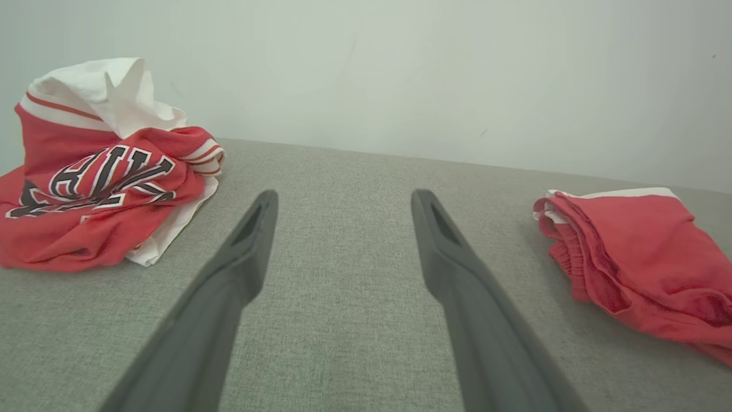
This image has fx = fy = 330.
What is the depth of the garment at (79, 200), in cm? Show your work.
Real size ≈ 16.4 cm
Edges: (34, 269), (153, 92)
Size in pixels = √((153 - 34)² + (269 - 92)²) = 213 px
Distance from the camera = focal length × real size / size in pixels = 330 × 16.4 / 213 = 25.4 cm
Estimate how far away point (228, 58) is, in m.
0.585
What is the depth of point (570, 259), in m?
0.256
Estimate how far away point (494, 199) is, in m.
0.378
